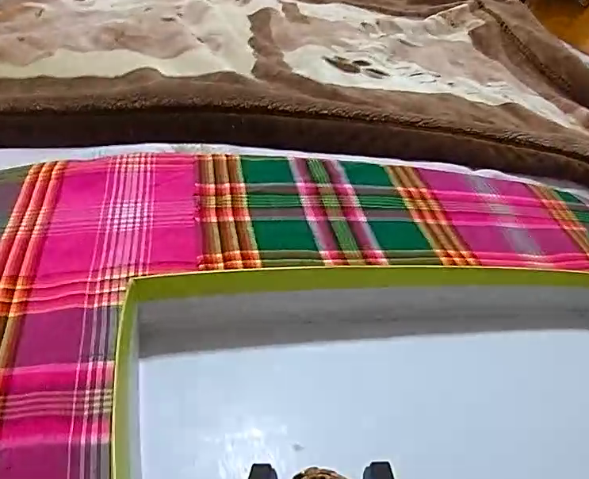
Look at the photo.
Query: Please tell me the depth of the spot at pixel (x=476, y=8) as seen from the camera.
Result: about 1537 millimeters
Query: Measure the spot at pixel (x=15, y=90) to the spot at pixel (x=476, y=8), straight line.
Result: about 1533 millimeters
Query: Does the spot at pixel (x=51, y=188) appear deeper in the image than the spot at pixel (x=284, y=124)? (Y/N)
Result: N
Query: What's the depth to the spot at pixel (x=15, y=90)?
Result: about 557 millimeters
Query: What distance is the spot at pixel (x=162, y=130) from the camera at?
Result: about 458 millimeters
